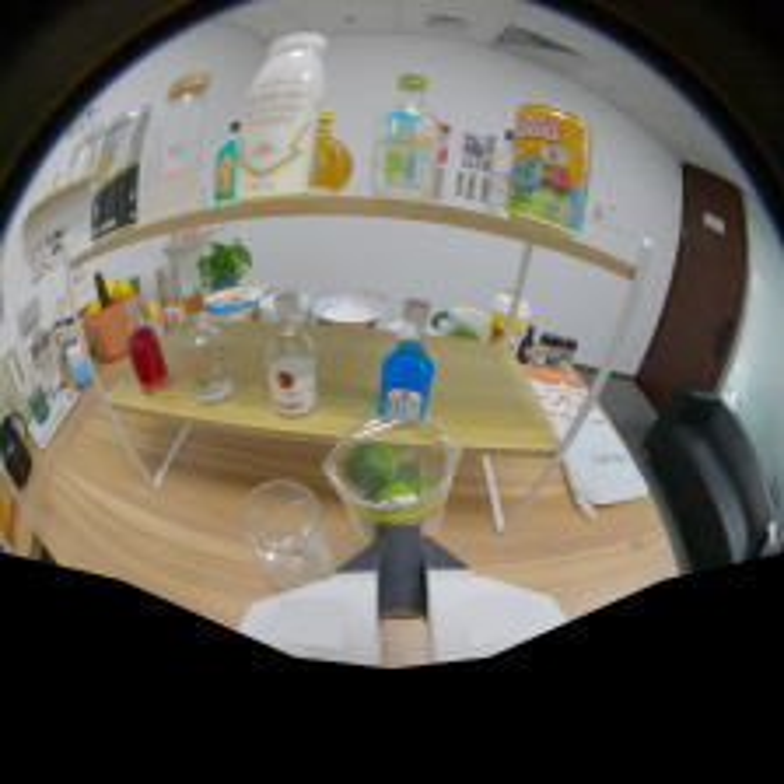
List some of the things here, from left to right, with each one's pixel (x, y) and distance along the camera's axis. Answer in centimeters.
1. red liquid bottle: [145, 351]; 21.8 cm
2. clear glass bottle: [204, 358]; 21.6 cm
3. green potted plant: [225, 264]; 117.8 cm
4. clear drinking glass: [281, 519]; 25.1 cm
5. clear glass bottle: [288, 355]; 20.8 cm
6. clear glass bottle: [330, 169]; 22.0 cm
7. clear glass bottle: [407, 372]; 21.9 cm
8. clear glass bottle: [407, 138]; 12.5 cm

